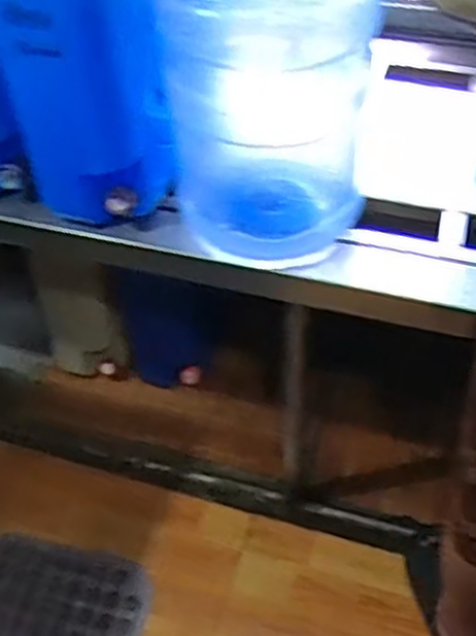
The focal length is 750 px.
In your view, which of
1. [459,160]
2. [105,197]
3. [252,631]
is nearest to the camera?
[105,197]

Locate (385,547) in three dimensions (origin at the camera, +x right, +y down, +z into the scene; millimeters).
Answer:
(266, 410, 1368)

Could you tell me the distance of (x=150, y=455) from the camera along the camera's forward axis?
1536 millimetres

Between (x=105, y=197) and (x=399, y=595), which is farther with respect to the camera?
(x=399, y=595)

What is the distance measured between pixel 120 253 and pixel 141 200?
8.1 cm

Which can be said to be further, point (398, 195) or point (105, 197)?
point (398, 195)

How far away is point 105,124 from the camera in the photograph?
923mm

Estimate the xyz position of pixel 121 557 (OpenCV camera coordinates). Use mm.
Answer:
(-205, 419, 1353)

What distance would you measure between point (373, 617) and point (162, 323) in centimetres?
69.4

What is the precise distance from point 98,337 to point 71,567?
461mm

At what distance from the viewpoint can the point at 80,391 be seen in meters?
1.627

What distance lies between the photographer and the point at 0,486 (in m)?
1.448

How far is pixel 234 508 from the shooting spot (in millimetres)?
1432

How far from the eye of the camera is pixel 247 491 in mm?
1485

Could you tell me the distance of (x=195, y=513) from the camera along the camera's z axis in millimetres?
1432

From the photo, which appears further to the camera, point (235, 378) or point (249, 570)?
point (235, 378)

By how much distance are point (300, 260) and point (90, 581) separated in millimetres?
730

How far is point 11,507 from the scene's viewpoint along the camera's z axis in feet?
4.717

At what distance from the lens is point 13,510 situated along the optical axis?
143.6 cm

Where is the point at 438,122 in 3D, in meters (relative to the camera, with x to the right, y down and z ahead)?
(0.373, -0.364, 1.355)

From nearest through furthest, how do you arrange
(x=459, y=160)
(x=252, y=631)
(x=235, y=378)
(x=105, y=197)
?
(x=105, y=197) → (x=252, y=631) → (x=459, y=160) → (x=235, y=378)

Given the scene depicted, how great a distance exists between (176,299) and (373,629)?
2.331ft

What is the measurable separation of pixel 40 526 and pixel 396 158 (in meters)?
0.982
